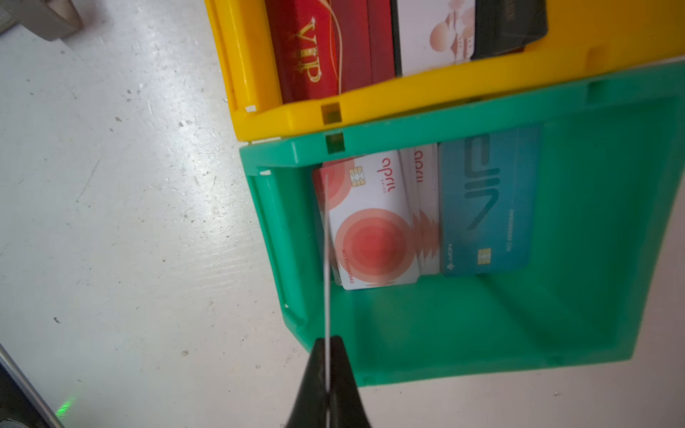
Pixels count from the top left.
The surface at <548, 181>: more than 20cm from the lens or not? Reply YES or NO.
NO.

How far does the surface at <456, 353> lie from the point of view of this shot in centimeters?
About 12.5cm.

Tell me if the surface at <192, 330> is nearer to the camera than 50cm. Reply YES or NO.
YES.

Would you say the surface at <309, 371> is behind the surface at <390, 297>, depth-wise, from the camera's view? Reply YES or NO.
NO.

